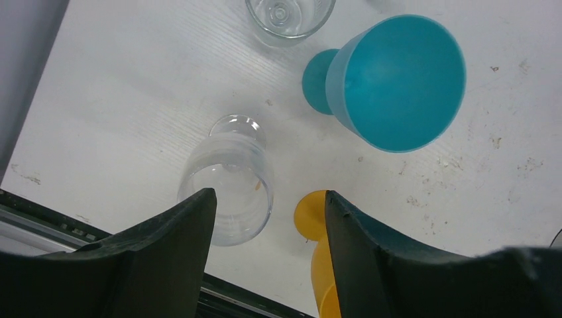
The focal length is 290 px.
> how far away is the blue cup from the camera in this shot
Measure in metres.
0.190m
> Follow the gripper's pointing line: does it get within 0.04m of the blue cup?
nope
